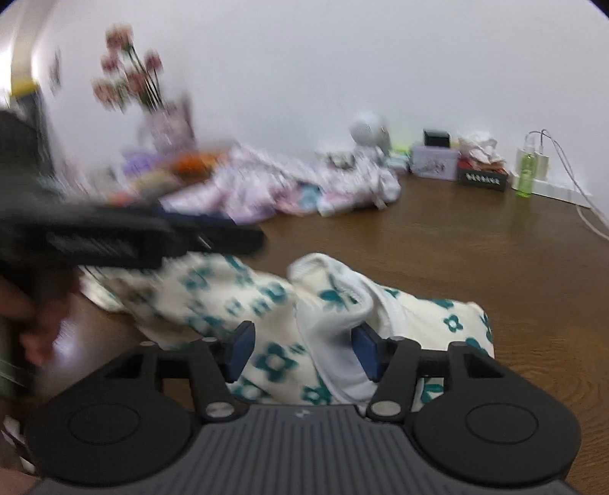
* **the spot at pixel (441, 332) depth estimate (mm):** 140
* **the spot at pixel (234, 84) depth (from camera) (mm):** 752
* **camera depth of the spot at pixel (405, 169) (mm):** 586
* **camera-to-spot at pixel (345, 331) distance (mm):** 128
* **distance camera to the spot at pixel (528, 110) (mm):** 425
* **viewer distance to the spot at pixel (94, 172) (mm):** 665
* **the spot at pixel (330, 164) depth from viewpoint (mm):** 689
